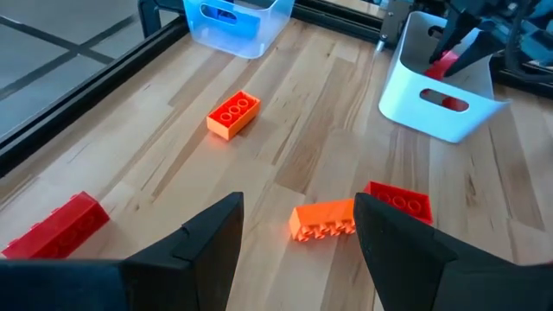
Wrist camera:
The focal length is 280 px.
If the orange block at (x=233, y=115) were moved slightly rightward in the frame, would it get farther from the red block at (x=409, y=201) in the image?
No.

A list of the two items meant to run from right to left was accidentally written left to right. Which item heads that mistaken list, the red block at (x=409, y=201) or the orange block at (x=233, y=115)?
The orange block.

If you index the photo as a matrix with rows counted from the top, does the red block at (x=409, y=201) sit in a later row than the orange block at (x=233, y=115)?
Yes.

